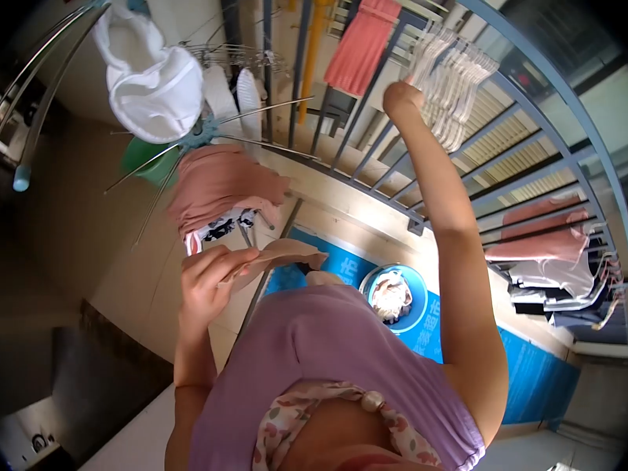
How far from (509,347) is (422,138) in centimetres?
237.3

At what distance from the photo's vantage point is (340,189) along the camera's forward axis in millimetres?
1360

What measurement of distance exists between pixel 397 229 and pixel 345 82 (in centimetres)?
107.0

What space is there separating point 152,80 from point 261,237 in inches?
46.51

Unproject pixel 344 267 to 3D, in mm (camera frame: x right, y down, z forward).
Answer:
(180, 185, 1395)

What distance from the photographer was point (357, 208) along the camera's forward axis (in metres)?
1.371

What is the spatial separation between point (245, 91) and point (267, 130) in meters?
0.544

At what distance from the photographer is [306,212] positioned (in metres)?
1.419

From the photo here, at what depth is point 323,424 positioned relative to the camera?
0.502ft

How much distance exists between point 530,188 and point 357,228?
99.2 centimetres

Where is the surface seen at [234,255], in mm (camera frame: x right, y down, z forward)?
(-80, 19, 234)

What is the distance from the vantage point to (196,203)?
511 millimetres

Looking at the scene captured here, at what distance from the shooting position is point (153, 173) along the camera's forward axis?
1058 mm

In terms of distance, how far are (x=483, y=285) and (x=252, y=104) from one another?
26.94 inches

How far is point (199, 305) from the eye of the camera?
231mm

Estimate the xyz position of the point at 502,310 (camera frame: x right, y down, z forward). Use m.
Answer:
(1.552, 0.580, 1.463)

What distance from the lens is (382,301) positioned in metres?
1.118

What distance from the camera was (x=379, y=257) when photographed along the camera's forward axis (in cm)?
143.1
